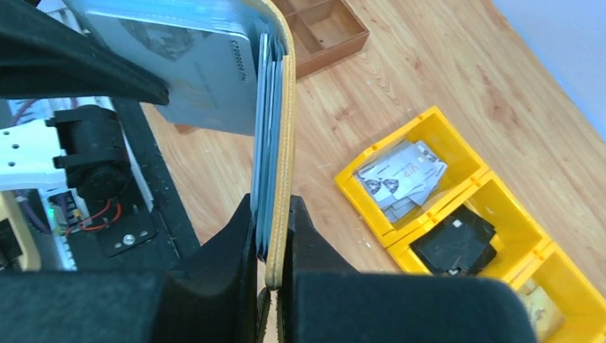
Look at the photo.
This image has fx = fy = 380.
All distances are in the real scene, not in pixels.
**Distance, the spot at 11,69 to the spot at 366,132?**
51.6 cm.

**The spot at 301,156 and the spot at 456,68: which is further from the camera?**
The spot at 456,68.

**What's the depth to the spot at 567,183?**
64.7 cm.

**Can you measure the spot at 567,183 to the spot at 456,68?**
26.6 cm.

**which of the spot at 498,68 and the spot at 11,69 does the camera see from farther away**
The spot at 498,68.

